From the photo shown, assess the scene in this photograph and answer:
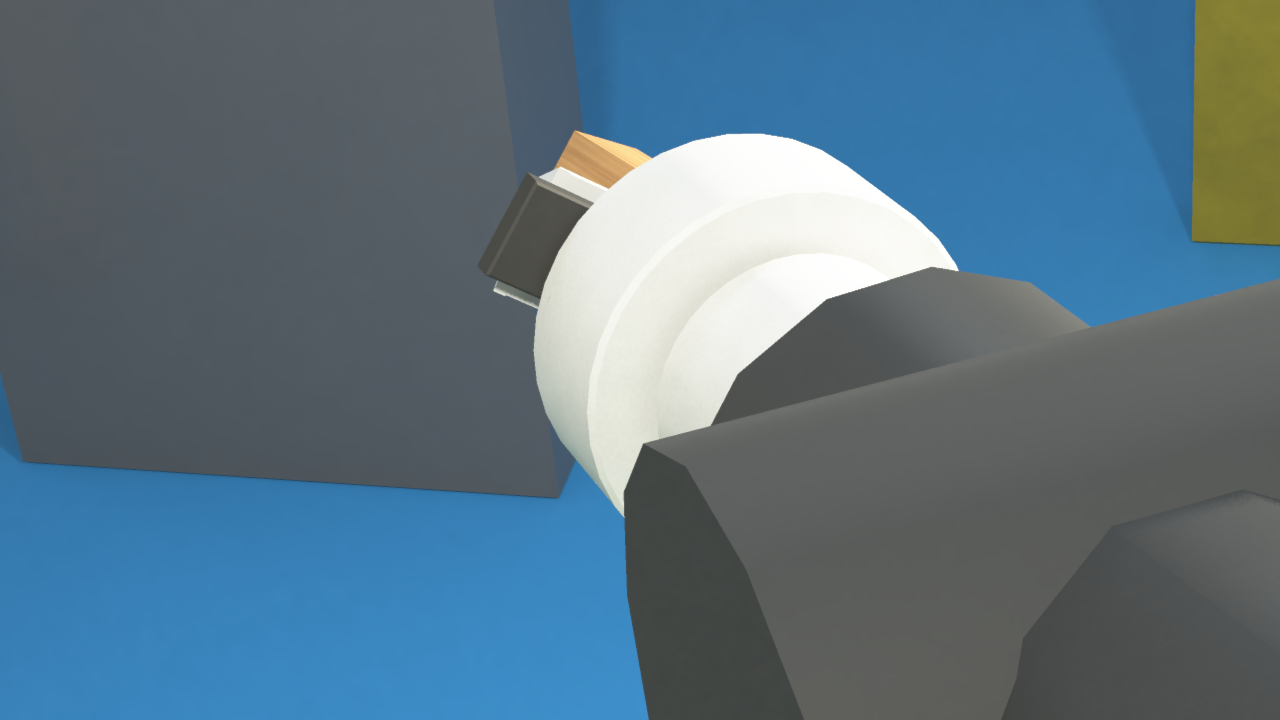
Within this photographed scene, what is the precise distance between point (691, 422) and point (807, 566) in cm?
12.8

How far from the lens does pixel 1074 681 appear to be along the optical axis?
0.33 m

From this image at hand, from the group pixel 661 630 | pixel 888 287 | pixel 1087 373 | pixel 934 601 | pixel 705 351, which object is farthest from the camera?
pixel 705 351

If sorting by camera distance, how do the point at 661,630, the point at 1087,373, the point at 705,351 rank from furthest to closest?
the point at 705,351
the point at 661,630
the point at 1087,373

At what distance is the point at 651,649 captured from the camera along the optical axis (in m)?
0.42

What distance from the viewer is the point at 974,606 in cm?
34.9

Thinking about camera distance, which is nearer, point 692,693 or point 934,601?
point 934,601

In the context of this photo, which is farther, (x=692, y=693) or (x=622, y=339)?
(x=622, y=339)

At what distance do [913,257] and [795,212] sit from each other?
0.03m

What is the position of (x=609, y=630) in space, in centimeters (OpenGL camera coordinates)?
(-2.2, -19.4, -209.1)

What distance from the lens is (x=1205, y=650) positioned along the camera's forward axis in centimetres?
31.9

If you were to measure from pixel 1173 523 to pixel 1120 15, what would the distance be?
8.246 ft

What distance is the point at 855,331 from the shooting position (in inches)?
16.93

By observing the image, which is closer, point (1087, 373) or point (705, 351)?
point (1087, 373)

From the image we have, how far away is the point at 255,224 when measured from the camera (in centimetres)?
214.8

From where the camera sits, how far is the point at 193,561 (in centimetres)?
220.7

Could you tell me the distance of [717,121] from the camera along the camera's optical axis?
106.55 inches

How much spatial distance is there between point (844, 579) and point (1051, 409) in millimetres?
41

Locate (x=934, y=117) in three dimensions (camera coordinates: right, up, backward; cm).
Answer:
(27.0, 22.3, -267.5)

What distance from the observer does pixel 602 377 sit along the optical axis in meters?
0.49

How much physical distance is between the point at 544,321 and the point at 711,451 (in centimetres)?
14.2

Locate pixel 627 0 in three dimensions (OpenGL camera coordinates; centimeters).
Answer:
(-1.3, 36.2, -293.4)

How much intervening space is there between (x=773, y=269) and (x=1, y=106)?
68.30 inches
